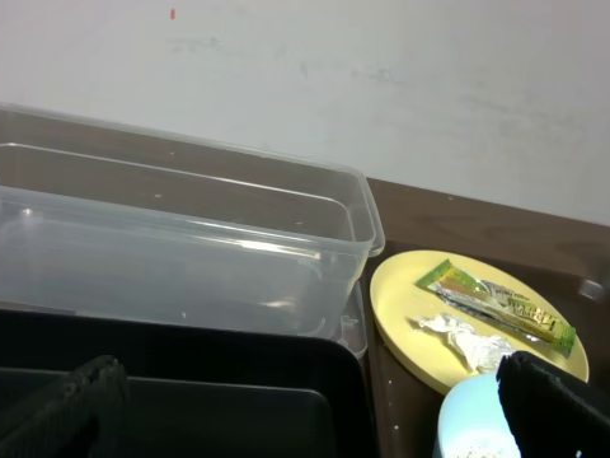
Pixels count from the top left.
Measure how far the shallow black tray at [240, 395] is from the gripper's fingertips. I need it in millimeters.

196 mm

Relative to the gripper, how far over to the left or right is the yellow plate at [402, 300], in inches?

right 3 in

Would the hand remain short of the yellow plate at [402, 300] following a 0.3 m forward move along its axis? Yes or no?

no

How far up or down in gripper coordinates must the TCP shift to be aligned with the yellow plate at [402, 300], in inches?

down 6 in

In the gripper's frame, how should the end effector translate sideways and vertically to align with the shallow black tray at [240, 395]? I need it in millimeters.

left 45 mm, down 144 mm

